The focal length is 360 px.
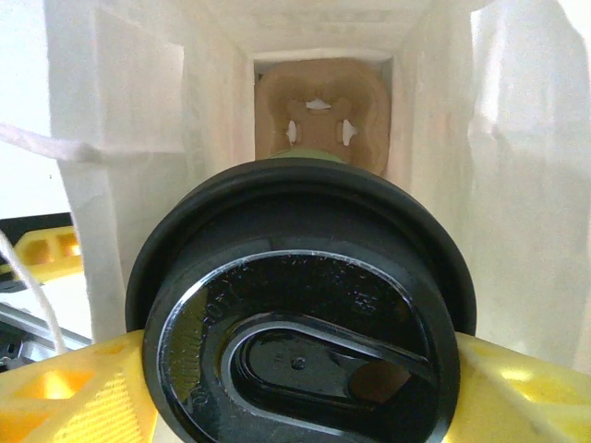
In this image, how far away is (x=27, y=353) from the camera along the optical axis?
381 millimetres

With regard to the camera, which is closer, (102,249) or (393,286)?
(393,286)

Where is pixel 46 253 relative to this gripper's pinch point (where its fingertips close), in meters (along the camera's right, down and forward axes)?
(-0.110, -0.020, 0.063)

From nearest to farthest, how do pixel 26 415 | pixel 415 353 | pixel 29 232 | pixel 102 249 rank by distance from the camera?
pixel 26 415 < pixel 415 353 < pixel 102 249 < pixel 29 232

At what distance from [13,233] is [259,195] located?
0.131 metres

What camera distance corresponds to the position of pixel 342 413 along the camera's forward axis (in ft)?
0.286

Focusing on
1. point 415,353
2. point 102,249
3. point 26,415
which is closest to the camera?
point 26,415

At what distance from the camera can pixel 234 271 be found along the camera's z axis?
0.074 metres

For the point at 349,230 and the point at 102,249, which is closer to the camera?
the point at 349,230

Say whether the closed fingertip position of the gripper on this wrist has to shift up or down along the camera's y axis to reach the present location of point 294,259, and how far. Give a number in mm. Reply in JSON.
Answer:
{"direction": "up", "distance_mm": 26}

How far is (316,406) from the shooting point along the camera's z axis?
0.087 metres

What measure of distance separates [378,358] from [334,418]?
0.75 inches

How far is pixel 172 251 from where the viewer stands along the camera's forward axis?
87mm

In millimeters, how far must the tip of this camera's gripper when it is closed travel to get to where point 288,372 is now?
9

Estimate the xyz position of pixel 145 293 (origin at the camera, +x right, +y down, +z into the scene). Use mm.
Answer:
(-37, 18, 90)

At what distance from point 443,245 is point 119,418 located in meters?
0.078

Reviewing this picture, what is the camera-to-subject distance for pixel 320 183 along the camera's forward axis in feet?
0.265

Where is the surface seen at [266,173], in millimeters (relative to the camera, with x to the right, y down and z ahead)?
(-6, -11, 79)

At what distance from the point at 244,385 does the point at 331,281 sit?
3.4 centimetres

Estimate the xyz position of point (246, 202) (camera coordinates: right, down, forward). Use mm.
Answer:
(-11, -4, 83)

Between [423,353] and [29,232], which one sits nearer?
[423,353]

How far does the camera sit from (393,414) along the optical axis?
8.6cm

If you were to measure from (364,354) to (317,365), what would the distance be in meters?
0.011

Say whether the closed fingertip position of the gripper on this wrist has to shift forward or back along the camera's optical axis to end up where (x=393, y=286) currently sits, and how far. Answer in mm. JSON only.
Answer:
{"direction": "back", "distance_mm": 22}

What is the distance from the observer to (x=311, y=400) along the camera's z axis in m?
0.088

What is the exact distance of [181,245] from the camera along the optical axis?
85 mm

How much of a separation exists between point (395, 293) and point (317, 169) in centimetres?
3.1
